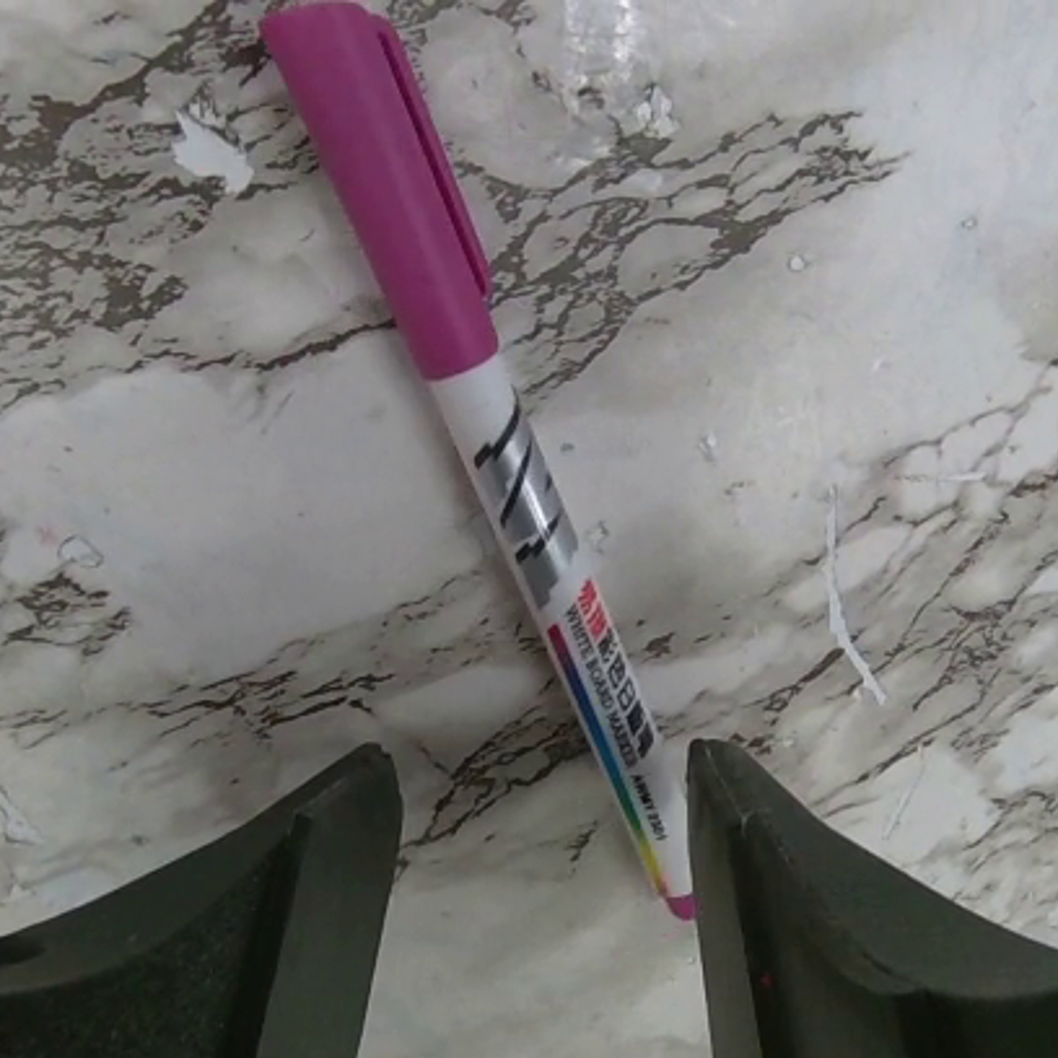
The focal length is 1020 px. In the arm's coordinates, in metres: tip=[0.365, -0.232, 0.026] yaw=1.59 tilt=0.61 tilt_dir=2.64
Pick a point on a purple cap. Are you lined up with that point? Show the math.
Purple cap: at (346, 66)
Spot straight below the gripper: (520, 735)
Error right in the picture ~ -0.021 m
Error up in the picture ~ 0.089 m
Picture right, in the arm's axes = (cos(yaw), sin(yaw)) = (cos(1.59), sin(1.59)) = (-0.019, 1.000)
Picture up, in the arm's axes = (-sin(yaw), cos(yaw)) = (-1.000, -0.019)
Move = error right * picture right + error up * picture up = -0.021 * (-0.019, 1.000) + 0.089 * (-1.000, -0.019) = (-0.089, -0.023) m
Goal = tip + move = (0.365, -0.232) + (-0.089, -0.023) = (0.276, -0.255) m
Distance to move = sqrt((-0.089)**2 + (-0.023)**2) = 0.092 m
Lined up (within 0.02 m)? 0.092 >= 0.02, so no
